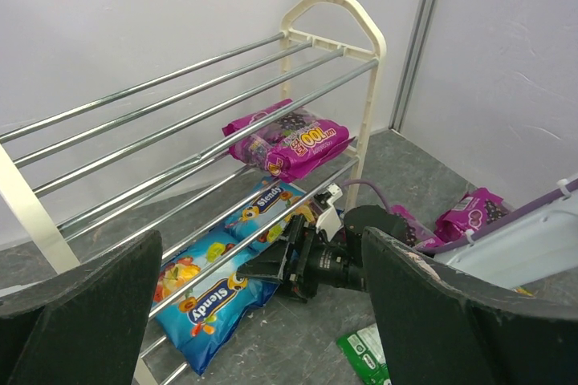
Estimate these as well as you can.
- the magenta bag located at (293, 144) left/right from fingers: 46 millimeters to the right
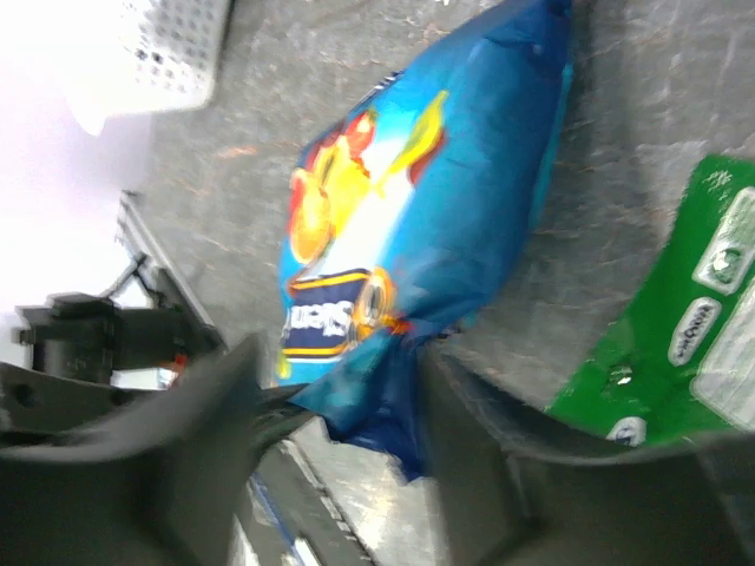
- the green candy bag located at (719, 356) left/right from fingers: 107 millimeters to the right
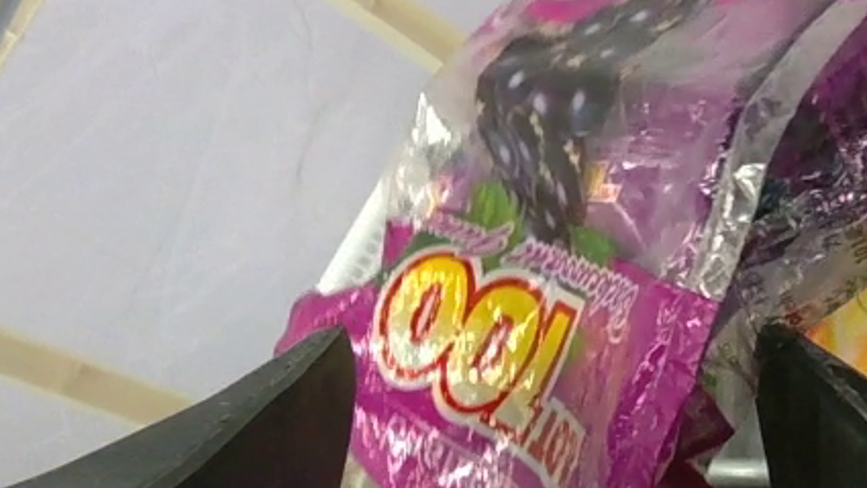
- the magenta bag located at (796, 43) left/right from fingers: 36 millimeters to the right
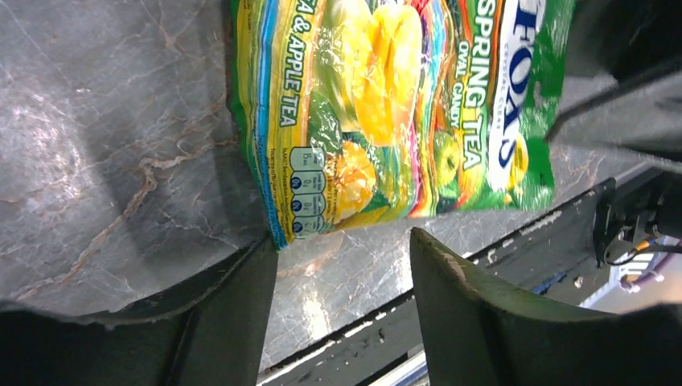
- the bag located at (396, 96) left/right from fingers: 22 millimeters to the right
